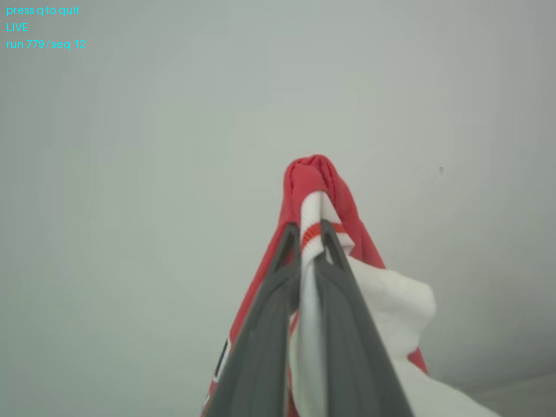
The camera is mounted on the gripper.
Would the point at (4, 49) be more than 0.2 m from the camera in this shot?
Yep
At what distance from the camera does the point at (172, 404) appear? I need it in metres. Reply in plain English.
Approximately 0.47 m.
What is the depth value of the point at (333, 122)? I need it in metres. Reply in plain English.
Estimated at 0.35 m.
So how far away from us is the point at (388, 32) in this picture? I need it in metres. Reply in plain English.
Depth: 0.32 m.
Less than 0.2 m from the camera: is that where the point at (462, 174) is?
Nope
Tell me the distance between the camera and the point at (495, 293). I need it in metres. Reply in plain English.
I'd say 0.37 m.
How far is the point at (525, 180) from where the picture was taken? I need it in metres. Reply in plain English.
Looks like 0.33 m.
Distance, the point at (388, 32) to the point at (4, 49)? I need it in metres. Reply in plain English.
About 0.50 m.
